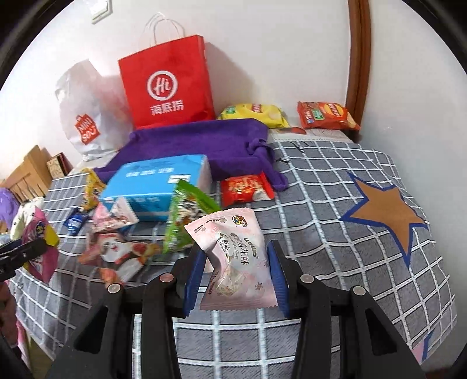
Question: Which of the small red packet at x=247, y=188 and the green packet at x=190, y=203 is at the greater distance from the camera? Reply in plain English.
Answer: The small red packet is deeper.

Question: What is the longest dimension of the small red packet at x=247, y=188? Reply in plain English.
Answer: It measures roughly 0.071 m.

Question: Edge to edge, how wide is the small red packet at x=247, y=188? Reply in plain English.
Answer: About 0.040 m, judging by the image.

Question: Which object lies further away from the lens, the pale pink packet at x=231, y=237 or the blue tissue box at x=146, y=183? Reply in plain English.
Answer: The blue tissue box, by depth.

